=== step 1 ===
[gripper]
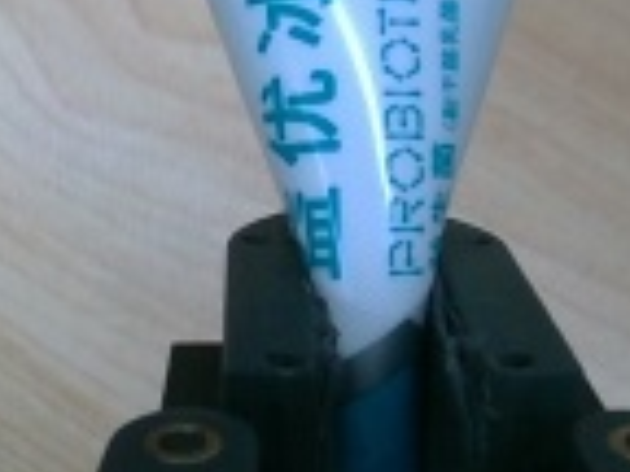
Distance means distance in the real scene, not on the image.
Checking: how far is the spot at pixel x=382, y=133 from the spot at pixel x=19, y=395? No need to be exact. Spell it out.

Thirteen centimetres.

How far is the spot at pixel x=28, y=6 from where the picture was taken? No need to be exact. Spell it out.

Twenty-one centimetres.

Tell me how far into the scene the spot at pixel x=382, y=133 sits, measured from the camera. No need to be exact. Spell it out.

Eight centimetres.

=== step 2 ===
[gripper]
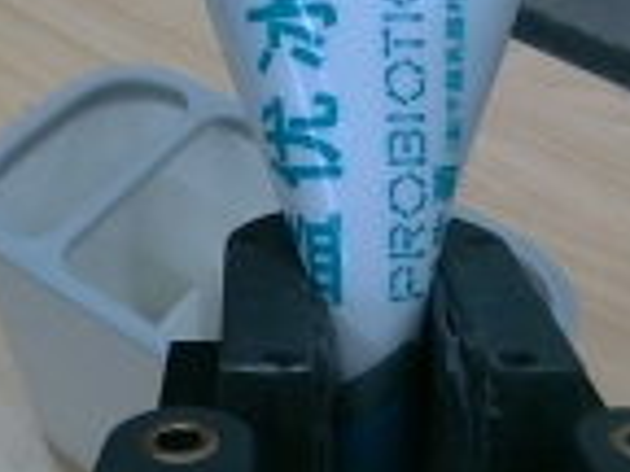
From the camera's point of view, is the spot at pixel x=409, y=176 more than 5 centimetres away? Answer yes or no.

Yes.

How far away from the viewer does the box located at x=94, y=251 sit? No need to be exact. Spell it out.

Twenty-four centimetres.

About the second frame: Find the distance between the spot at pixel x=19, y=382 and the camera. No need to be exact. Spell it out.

Thirty-three centimetres.

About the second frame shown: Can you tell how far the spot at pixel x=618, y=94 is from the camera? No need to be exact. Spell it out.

Forty-five centimetres.

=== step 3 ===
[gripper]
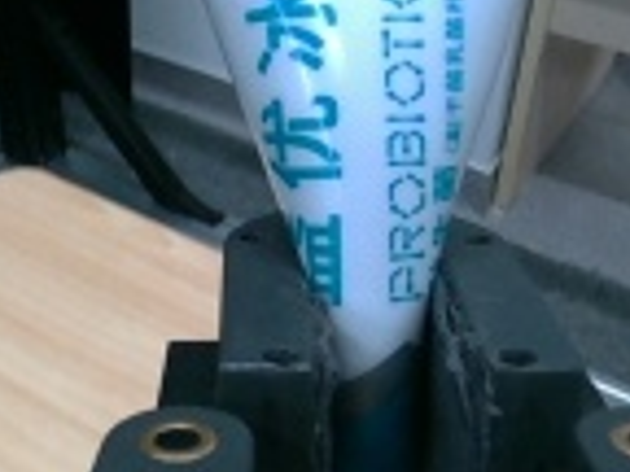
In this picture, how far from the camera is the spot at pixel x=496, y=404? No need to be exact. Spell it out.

Eight centimetres.

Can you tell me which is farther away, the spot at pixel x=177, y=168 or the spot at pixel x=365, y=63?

The spot at pixel x=177, y=168.

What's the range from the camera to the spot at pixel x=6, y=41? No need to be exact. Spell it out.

One hundred forty-seven centimetres.

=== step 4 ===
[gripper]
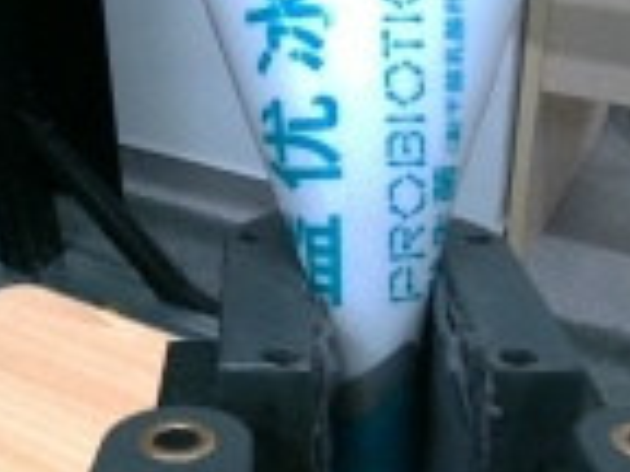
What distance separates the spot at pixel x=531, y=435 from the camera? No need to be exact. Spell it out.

Eight centimetres.

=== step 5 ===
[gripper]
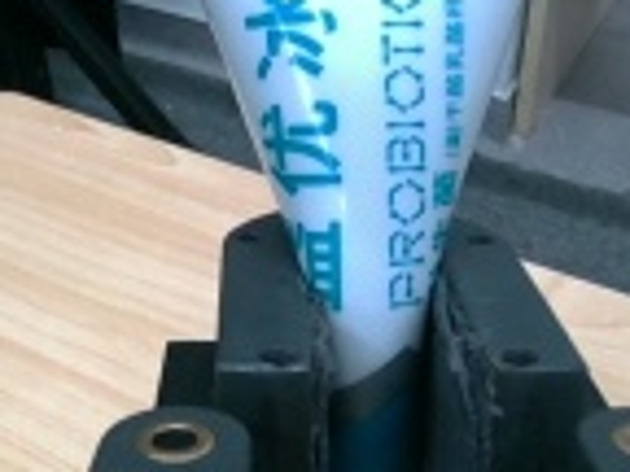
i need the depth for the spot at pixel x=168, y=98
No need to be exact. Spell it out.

One hundred sixty-four centimetres.

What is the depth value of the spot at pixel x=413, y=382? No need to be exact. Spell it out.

Nine centimetres.

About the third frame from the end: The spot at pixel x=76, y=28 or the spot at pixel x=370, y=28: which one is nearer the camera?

The spot at pixel x=370, y=28.

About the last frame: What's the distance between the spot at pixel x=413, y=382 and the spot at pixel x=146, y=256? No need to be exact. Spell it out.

Thirty-one centimetres.

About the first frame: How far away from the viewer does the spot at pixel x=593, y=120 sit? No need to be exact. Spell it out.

Twenty-one centimetres.

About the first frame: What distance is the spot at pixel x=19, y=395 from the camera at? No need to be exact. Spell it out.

Nineteen centimetres.

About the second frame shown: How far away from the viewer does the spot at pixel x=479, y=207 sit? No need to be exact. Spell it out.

Forty centimetres.

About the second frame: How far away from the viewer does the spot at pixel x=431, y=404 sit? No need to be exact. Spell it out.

Nine centimetres.

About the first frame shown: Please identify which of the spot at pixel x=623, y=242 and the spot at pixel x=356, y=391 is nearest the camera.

The spot at pixel x=356, y=391.

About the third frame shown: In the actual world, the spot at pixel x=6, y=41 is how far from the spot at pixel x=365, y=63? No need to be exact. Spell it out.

One hundred fifty centimetres.

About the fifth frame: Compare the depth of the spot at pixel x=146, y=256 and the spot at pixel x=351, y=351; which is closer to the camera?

The spot at pixel x=351, y=351.

